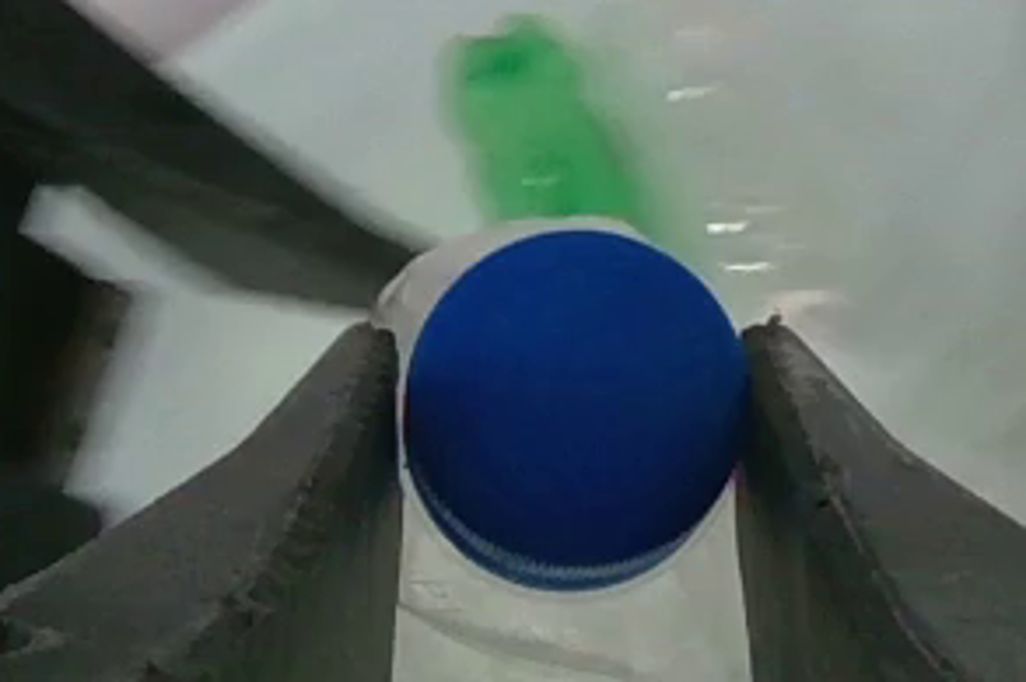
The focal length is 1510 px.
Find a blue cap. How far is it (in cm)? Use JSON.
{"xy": [579, 368], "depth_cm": 12.9}
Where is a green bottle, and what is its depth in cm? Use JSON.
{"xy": [537, 141], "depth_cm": 58.8}
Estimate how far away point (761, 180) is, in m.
0.591
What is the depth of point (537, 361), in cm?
12.9
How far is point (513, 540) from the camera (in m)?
0.124
